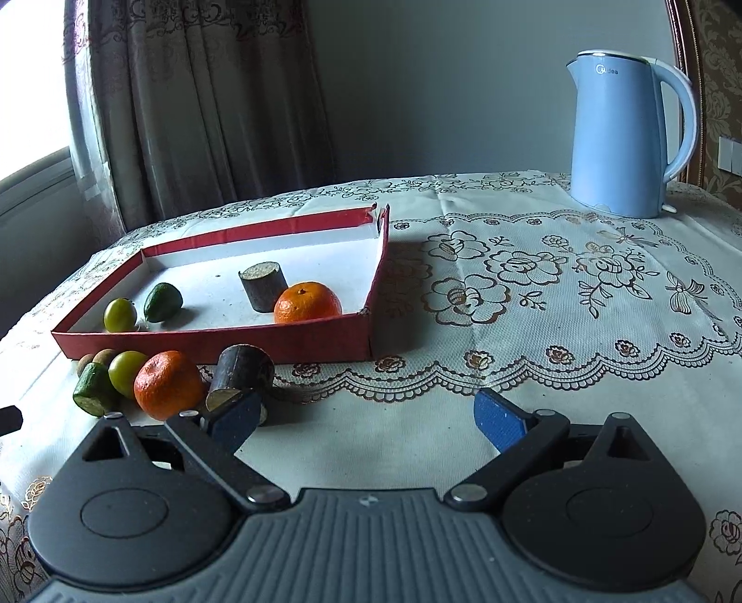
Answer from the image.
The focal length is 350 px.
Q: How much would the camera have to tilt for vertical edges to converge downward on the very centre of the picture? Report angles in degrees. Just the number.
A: 58
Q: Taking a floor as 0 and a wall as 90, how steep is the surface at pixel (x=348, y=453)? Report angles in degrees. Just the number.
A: 0
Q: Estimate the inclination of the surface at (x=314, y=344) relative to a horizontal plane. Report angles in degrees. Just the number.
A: 85
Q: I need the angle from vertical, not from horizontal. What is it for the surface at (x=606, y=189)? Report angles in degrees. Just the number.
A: 9
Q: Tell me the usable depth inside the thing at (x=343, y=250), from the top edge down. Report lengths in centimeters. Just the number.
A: 3
